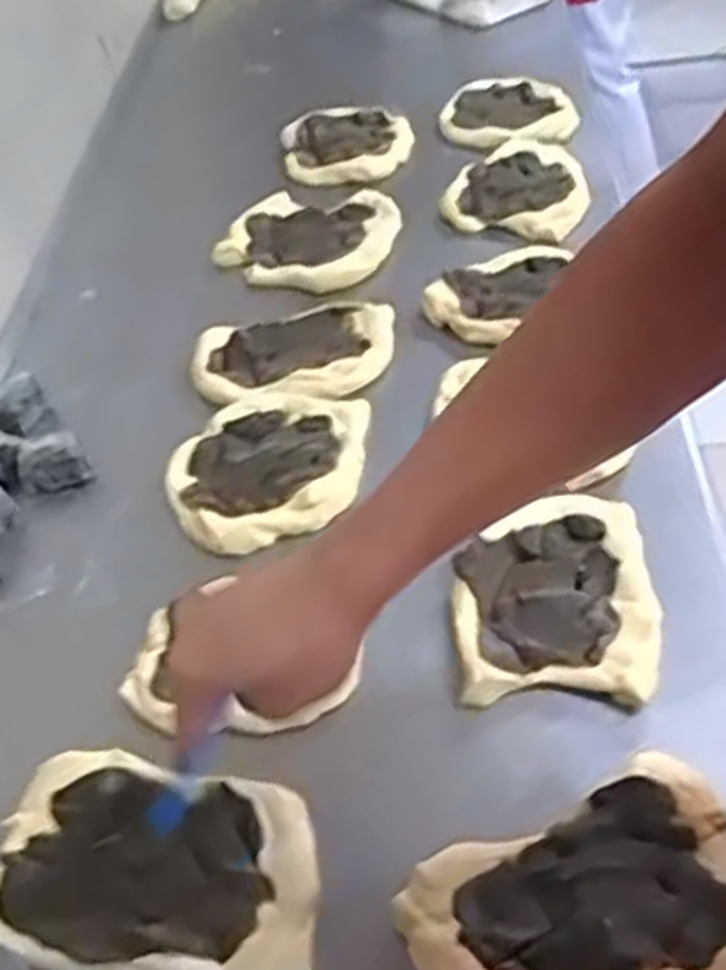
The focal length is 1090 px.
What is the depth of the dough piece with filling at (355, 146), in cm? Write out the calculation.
Edges: (281, 148), (414, 142)
Actual span: about 15.4 cm
Apparent span = sqrt((414 - 281)^2 + (148 - 142)^2) = 133 px
Depth = focal length * actual span / apparent span = 1090 * 15.4 / 133 = 126.2 cm
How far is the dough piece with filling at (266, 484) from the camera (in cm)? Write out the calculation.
Edges: (164, 473), (362, 473)
Actual span: about 15.9 cm
Apparent span = 362 - 164 = 198 px
Depth = focal length * actual span / apparent span = 1090 * 15.9 / 198 = 87.5 cm
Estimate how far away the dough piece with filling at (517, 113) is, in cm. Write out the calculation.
Edges: (437, 123), (577, 110)
Actual span: about 16.7 cm
Apparent span = sqrt((577 - 437)^2 + (123 - 110)^2) = 141 px
Depth = focal length * actual span / apparent span = 1090 * 16.7 / 141 = 129.1 cm
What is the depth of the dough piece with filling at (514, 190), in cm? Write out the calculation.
Edges: (440, 198), (591, 197)
Actual span: about 16.1 cm
Apparent span = sqrt((591 - 440)^2 + (198 - 197)^2) = 151 px
Depth = focal length * actual span / apparent span = 1090 * 16.1 / 151 = 116.2 cm
